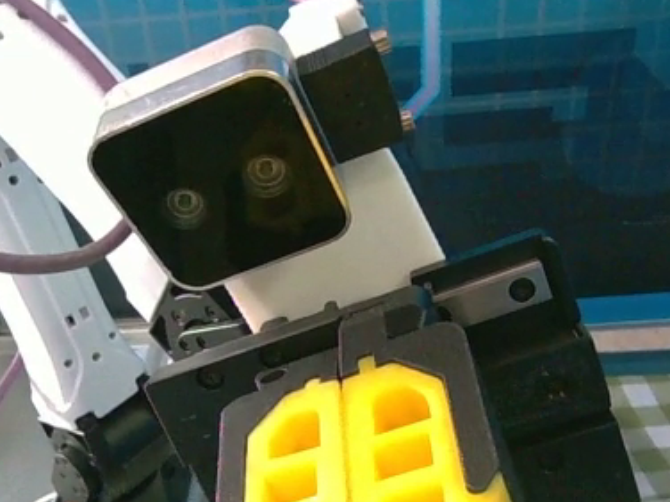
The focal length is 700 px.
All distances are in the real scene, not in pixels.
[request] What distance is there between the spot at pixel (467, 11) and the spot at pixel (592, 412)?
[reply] 57.1 centimetres.
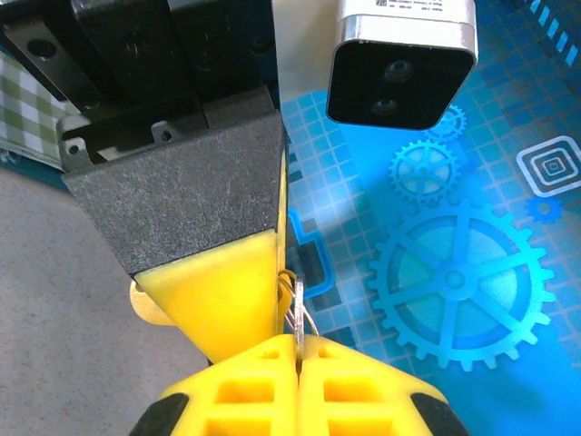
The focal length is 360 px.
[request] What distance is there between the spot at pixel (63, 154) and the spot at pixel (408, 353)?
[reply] 61.8 centimetres.
